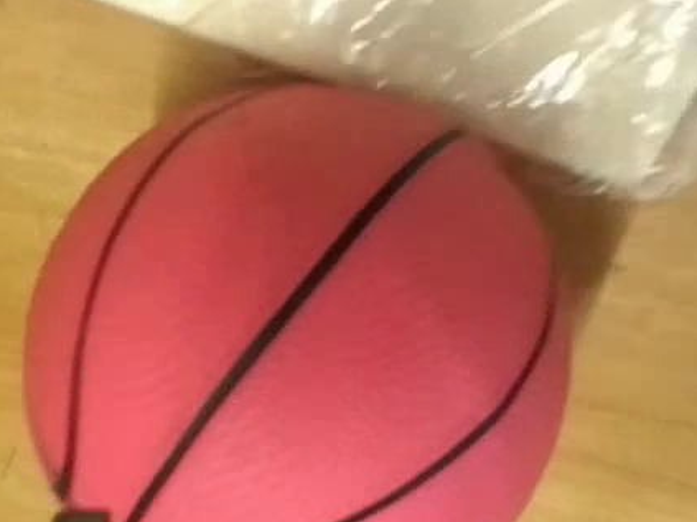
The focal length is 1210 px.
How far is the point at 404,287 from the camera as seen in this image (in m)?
0.215

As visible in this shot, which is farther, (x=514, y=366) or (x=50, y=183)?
(x=50, y=183)

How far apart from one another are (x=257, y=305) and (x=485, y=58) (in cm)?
8.2

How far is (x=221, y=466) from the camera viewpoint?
0.210m

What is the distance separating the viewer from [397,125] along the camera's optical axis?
23.7 centimetres

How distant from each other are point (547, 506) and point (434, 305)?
0.511 feet

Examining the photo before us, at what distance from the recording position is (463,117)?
269mm

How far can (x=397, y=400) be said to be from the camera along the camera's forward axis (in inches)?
8.32

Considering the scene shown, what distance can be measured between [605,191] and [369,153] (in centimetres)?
7.5

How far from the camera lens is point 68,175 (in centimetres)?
33.6

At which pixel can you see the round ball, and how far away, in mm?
(299,364), 209 mm

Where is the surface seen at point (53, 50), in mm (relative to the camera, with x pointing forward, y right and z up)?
(314, -77, 55)

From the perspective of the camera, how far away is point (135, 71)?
1.021 ft

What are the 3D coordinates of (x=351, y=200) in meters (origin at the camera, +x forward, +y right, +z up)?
(0.220, 0.000, 0.011)

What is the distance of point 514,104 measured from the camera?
26.5 cm
